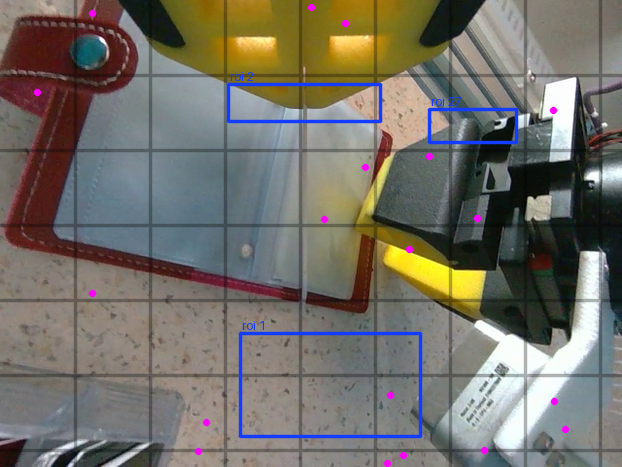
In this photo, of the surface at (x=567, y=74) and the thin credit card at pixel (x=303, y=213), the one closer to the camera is the thin credit card at pixel (x=303, y=213).
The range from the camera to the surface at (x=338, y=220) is 7.8 inches.
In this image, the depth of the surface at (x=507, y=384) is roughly 4.4 inches.
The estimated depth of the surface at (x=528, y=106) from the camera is 13.6 inches.
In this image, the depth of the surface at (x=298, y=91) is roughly 3.1 inches.
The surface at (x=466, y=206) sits 5.6 inches from the camera.
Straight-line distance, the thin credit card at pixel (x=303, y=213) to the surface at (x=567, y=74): 15.4 inches.
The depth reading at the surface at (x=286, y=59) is 2.7 inches.
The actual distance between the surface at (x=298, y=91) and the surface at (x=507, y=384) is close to 4.0 inches.
